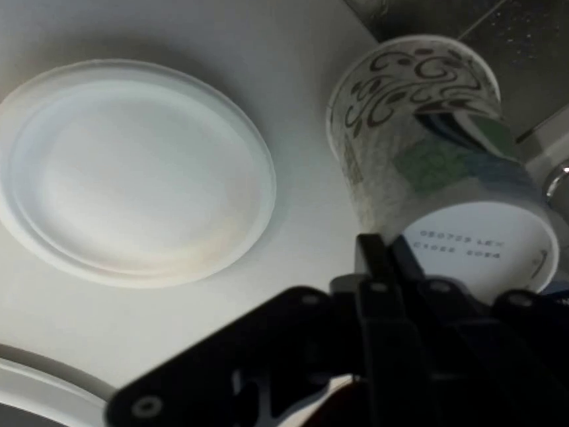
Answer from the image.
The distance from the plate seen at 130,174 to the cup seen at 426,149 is 16.7 centimeters.
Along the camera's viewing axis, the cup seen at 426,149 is 17.4 centimeters out.
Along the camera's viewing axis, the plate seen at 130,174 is 27.0 centimeters out.
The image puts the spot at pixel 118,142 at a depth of 25.6 centimeters.
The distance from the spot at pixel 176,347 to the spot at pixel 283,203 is 16.3 centimeters.
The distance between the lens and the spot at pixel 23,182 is 26.6 centimeters.
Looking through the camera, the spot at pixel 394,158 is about 18.0 centimeters away.
